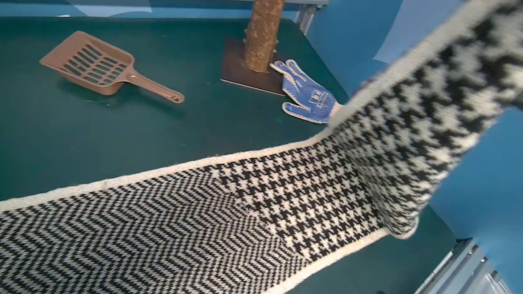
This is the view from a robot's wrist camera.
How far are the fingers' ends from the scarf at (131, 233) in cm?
27.0
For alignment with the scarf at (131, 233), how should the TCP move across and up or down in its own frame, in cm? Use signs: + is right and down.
-19.9, 10.8
